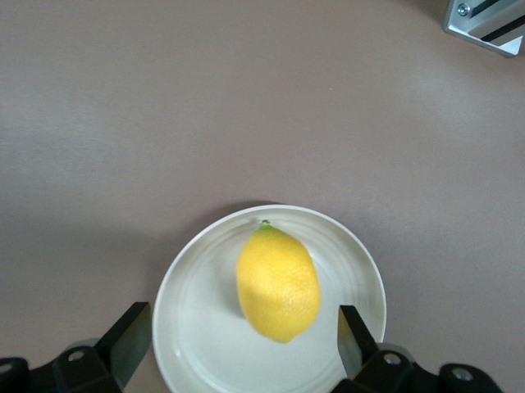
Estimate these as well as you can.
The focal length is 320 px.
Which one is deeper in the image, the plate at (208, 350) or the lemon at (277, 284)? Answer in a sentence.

The plate sits farther back.

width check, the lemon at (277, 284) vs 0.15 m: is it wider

No

